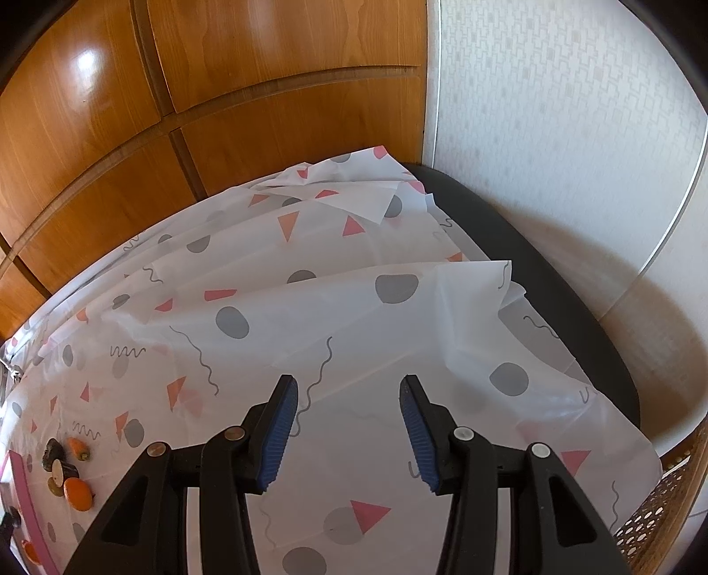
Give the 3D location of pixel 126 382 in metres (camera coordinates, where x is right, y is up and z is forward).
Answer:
(-0.233, -0.078, 0.207)

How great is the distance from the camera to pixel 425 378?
196mm

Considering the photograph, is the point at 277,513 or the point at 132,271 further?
the point at 132,271

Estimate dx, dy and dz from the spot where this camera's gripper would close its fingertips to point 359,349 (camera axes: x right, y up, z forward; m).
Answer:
(0.007, 0.006, 0.075)

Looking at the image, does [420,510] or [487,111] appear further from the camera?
[487,111]

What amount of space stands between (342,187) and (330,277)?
6.01 inches

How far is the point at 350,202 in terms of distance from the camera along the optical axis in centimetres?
28.2

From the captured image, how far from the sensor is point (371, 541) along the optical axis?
13.2 cm

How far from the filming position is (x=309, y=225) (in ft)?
0.92

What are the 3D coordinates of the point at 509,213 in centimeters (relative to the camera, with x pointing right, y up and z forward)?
(22.6, 13.4, 31.8)

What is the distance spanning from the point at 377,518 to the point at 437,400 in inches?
3.81

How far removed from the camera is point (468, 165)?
1.148 ft

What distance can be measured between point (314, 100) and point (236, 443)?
0.39 m

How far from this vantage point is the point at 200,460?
0.07m

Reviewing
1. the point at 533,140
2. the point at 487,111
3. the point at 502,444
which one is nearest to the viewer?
the point at 502,444

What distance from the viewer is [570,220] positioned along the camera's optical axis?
228 millimetres

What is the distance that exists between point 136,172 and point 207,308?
0.820 ft

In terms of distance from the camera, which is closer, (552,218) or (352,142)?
(552,218)

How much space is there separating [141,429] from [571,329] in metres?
0.43

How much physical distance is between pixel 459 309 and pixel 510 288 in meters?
0.11

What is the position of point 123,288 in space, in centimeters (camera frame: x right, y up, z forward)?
(-27.1, 2.5, 24.5)

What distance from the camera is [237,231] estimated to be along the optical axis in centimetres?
26.6

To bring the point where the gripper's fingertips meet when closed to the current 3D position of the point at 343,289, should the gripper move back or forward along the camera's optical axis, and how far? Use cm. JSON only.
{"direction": "forward", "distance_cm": 6.1}

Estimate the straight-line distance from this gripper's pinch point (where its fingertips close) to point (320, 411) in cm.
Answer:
7.3

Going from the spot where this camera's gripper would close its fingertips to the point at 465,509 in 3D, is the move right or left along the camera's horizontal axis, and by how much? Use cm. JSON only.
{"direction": "right", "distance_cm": 2.6}

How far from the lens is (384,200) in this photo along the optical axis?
0.28 m

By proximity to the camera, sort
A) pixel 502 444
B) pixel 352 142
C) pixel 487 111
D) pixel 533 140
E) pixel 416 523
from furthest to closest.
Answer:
pixel 352 142, pixel 487 111, pixel 533 140, pixel 502 444, pixel 416 523
